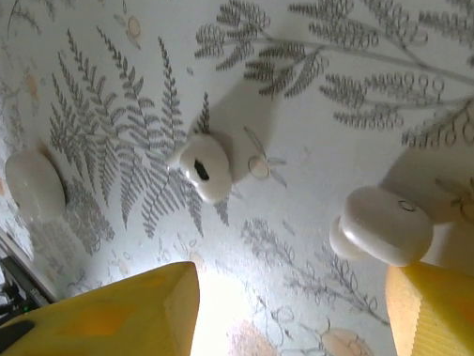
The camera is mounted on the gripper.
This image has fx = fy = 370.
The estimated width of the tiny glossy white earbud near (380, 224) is 2.0 cm.
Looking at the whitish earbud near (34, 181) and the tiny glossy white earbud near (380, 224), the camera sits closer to the tiny glossy white earbud.
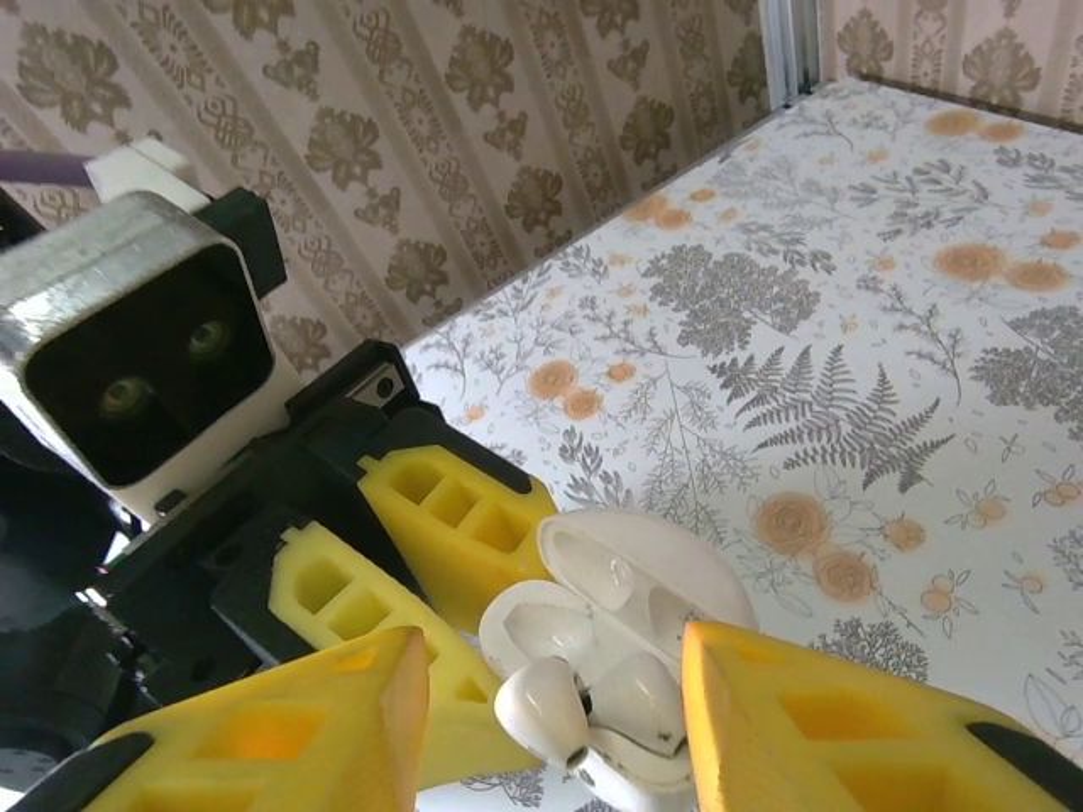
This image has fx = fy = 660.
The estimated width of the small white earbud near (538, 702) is 1.6 cm.
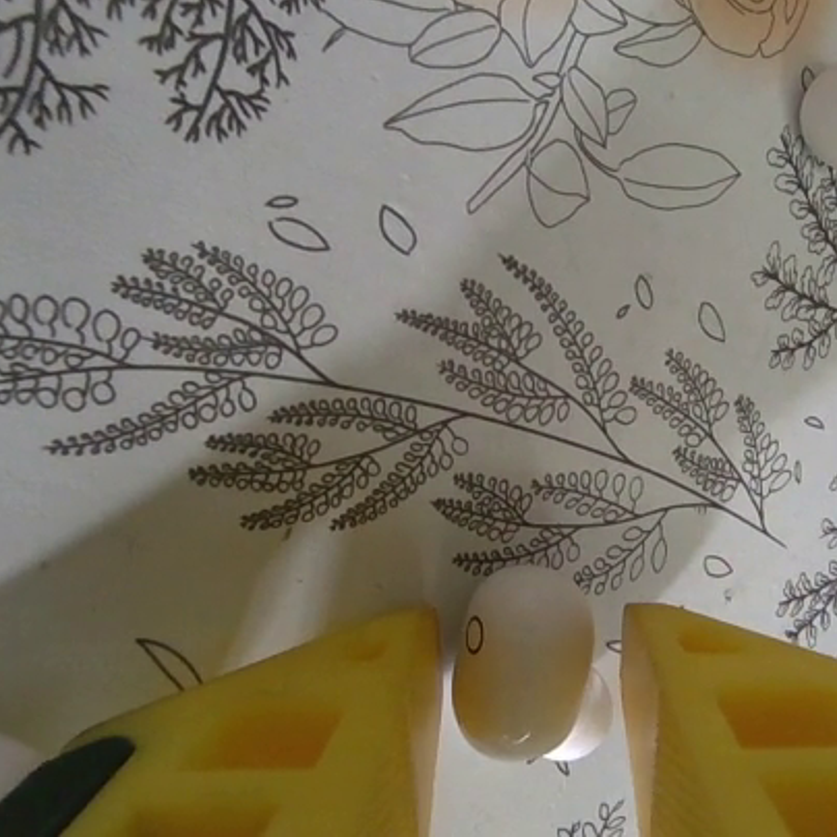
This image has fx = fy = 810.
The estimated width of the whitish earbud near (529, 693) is 1.5 cm.
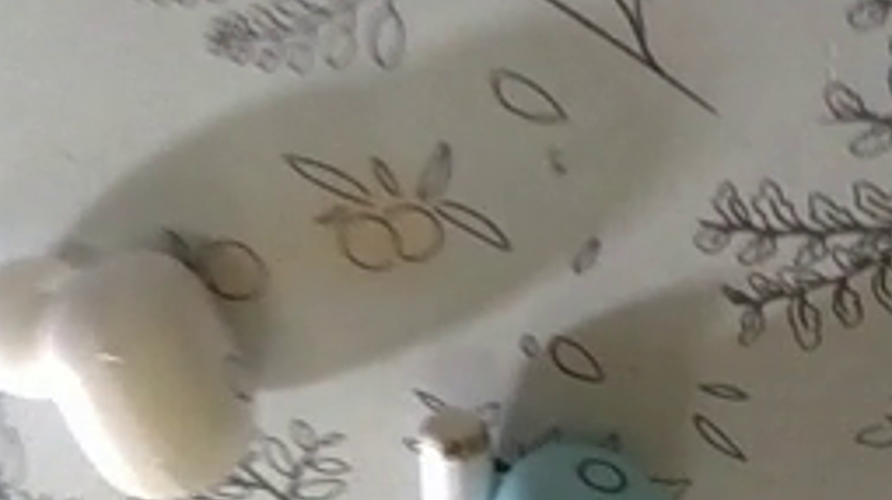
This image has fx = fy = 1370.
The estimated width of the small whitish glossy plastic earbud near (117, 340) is 1.6 cm.
